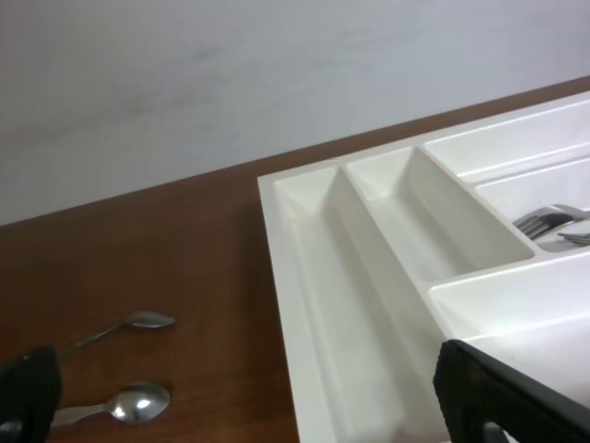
1. Estimate the distance between the fingertips and the white container at (409, 268). (in centimeters) Digits only.
21.5
2. Fingertips to the spoon at (141, 400), what's the distance in centimeters? Digits only.
22.3
